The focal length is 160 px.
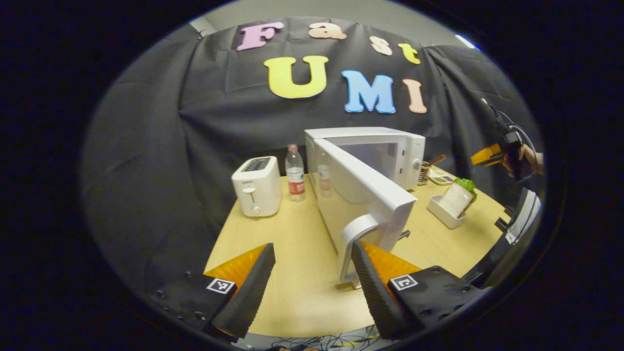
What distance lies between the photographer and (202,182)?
2.461ft

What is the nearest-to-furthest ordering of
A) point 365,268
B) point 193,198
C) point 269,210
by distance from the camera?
point 365,268 → point 269,210 → point 193,198

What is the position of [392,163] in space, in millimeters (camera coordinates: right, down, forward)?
(334, -72, 585)

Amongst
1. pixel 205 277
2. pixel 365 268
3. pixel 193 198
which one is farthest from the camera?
pixel 193 198

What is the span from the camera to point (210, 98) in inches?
22.47

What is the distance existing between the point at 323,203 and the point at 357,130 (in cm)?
34.6

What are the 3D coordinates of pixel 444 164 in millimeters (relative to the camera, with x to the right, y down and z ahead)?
(1063, -130, 909)

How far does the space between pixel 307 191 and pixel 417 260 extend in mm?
521

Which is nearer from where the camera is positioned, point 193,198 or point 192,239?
point 192,239

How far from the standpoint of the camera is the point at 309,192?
66.3 cm

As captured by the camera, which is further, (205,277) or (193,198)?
(193,198)

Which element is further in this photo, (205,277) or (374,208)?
(374,208)

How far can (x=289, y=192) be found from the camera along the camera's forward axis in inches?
26.20

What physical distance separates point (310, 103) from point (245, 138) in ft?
1.27

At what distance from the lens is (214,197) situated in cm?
80.5

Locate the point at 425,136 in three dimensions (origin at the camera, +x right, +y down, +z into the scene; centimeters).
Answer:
(83.9, -34.8, 88.5)

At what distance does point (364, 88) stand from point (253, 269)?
0.99 meters

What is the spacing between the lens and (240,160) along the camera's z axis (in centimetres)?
75.9

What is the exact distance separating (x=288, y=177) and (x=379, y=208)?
458mm

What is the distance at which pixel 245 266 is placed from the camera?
0.09 meters

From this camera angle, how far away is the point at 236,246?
36.0cm

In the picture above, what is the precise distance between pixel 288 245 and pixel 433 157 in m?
1.24

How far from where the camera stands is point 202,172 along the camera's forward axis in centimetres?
72.8
